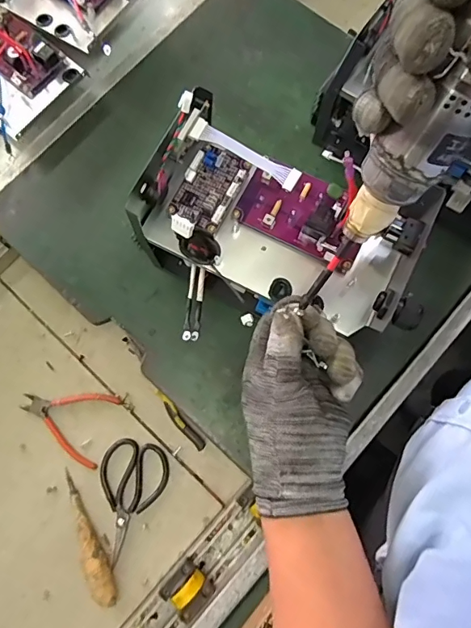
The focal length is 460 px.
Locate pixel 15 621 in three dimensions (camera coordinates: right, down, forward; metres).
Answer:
(-0.303, 0.421, 0.643)

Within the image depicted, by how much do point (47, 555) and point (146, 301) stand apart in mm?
383

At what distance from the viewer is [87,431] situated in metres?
0.679

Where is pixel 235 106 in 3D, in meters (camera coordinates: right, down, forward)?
(-0.001, -0.311, 0.671)

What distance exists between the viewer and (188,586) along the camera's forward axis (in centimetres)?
59.5

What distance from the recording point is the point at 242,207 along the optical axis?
50.0 cm

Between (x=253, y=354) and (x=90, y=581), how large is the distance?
1.456 feet

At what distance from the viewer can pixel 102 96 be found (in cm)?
69.9

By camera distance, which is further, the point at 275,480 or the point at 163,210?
the point at 163,210

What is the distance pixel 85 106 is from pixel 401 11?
0.623 meters

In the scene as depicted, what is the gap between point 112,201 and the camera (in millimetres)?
682

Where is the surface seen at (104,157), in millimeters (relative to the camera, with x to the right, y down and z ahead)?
(-200, -239, 678)

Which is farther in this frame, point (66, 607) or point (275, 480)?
point (66, 607)

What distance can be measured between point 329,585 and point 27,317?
1.921ft

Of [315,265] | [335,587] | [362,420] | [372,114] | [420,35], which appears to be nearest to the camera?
[420,35]

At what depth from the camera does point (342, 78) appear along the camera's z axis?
0.525 metres

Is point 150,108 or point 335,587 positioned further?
point 150,108

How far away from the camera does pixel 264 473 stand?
339 millimetres

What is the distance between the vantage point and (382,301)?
430 millimetres

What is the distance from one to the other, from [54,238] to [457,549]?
60.1 cm

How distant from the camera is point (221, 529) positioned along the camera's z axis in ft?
2.071

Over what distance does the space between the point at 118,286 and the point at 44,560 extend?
0.396 meters

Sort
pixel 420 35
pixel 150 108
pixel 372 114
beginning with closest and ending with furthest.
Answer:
pixel 420 35 < pixel 372 114 < pixel 150 108
